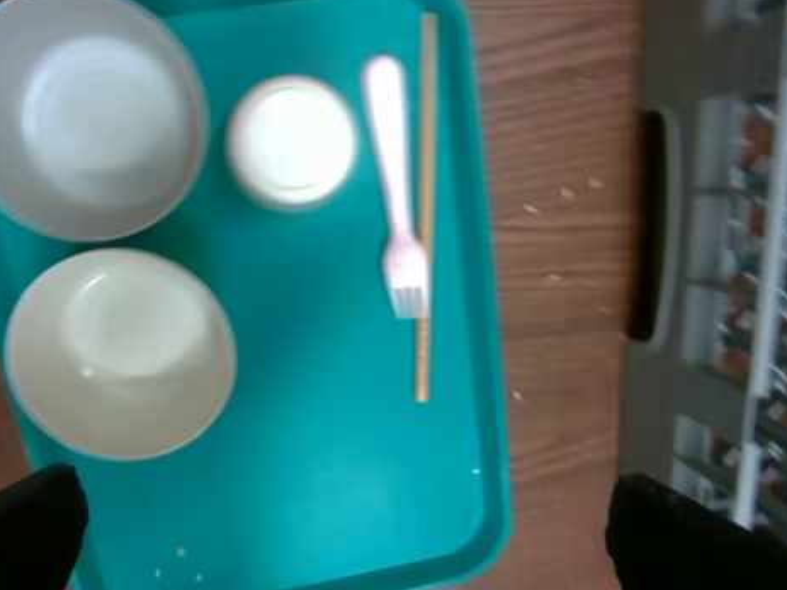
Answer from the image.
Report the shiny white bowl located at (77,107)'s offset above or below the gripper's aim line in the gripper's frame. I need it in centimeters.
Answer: up 3.3 centimeters
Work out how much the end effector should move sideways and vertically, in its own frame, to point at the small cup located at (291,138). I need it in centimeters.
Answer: left 2.5 centimeters, up 2.8 centimeters
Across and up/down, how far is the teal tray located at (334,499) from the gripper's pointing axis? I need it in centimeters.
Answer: left 1.0 centimeters, down 22.2 centimeters
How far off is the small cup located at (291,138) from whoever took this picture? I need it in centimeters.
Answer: about 24.7 centimeters
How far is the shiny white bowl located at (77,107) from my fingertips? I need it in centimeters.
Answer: about 29.2 centimeters
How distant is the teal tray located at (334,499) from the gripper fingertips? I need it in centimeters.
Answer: about 30.8 centimeters
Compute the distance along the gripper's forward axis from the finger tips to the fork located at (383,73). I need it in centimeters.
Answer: about 27.0 centimeters
